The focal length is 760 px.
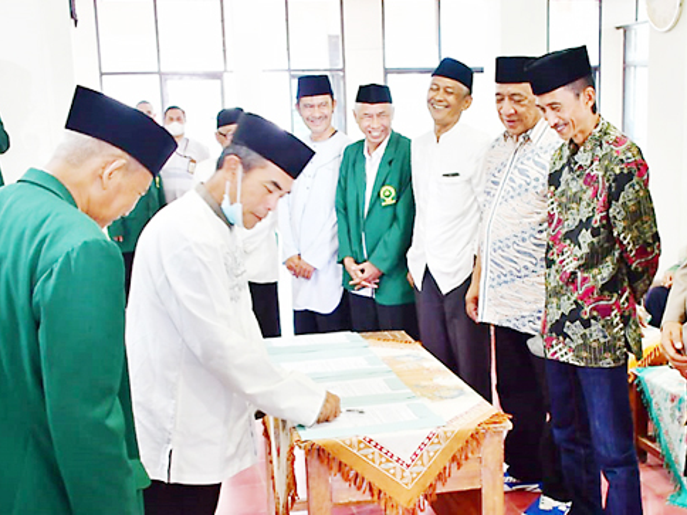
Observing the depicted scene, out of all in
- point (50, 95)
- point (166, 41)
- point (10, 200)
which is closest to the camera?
point (10, 200)

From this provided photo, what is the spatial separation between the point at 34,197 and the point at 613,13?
1236 centimetres

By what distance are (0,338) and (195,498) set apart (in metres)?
0.80

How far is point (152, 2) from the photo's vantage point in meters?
12.1

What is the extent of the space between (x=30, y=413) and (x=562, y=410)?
179 cm

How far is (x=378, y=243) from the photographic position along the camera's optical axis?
11.5ft

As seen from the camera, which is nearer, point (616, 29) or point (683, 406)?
point (683, 406)

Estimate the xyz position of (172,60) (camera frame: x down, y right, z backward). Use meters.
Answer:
(-3.12, -2.70, -12.11)

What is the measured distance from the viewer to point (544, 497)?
9.22ft

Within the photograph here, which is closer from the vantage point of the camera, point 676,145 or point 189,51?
point 676,145

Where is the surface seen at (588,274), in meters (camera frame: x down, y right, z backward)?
(0.05, 0.76, -2.30)

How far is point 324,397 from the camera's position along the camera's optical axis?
6.23 feet

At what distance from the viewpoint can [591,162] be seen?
228 cm

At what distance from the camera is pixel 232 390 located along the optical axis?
1.85 meters

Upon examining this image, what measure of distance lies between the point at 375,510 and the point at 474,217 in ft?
4.12

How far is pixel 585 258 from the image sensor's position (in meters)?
2.30

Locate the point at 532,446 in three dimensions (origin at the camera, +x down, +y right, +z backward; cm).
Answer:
(77, 77, -306)

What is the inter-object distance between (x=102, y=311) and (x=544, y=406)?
7.27 feet

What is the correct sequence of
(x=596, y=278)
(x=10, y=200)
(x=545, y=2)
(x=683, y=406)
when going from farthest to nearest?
(x=545, y=2)
(x=683, y=406)
(x=596, y=278)
(x=10, y=200)

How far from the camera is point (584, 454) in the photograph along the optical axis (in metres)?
2.52

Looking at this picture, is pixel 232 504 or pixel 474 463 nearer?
pixel 474 463

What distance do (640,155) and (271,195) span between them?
1.12 meters

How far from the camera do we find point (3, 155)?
454 cm
